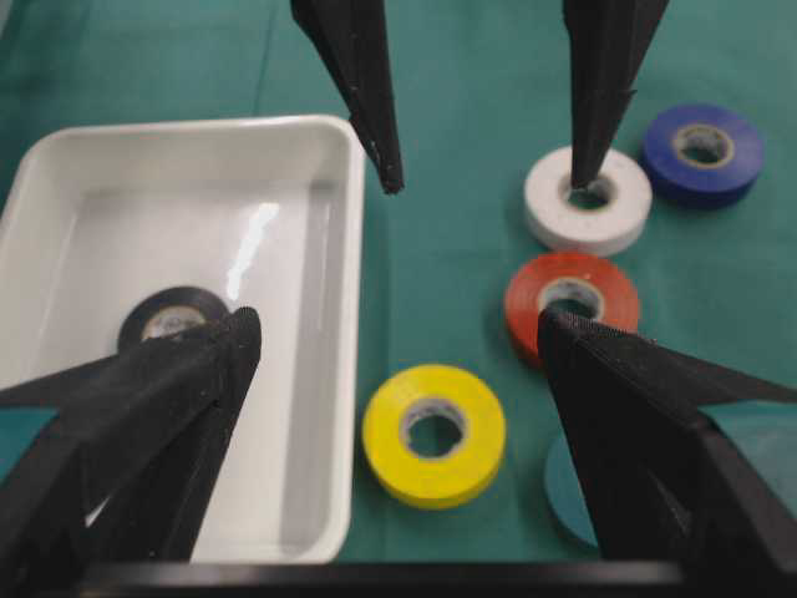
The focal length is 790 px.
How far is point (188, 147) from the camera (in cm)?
52.2
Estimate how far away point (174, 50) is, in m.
0.619
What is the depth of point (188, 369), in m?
0.122
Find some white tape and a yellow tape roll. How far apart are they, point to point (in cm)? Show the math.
White tape: at (602, 231), depth ≈ 47.2 cm
Yellow tape roll: at (427, 482), depth ≈ 39.7 cm
Offset across the image ≈ 17.0 cm
Depth offset = 47.2 − 39.7 = 7.5 cm
Total distance = √(offset across the image² + depth offset²) = √(17.0² + 7.5²) = 18.6 cm
